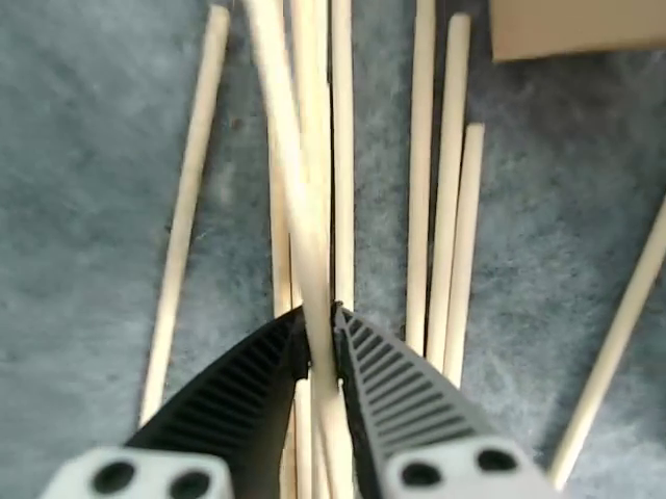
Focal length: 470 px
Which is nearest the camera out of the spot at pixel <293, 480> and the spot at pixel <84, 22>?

The spot at pixel <84, 22>.

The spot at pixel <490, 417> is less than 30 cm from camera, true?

Yes.

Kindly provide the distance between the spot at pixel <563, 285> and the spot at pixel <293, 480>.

~10.8 cm.

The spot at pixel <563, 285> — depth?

~14.2 cm.

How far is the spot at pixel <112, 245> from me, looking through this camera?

~15.1 cm.

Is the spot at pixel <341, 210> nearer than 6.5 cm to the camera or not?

No.

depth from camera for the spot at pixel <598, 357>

~14.5 cm.

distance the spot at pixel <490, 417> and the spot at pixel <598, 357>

~3.8 cm.

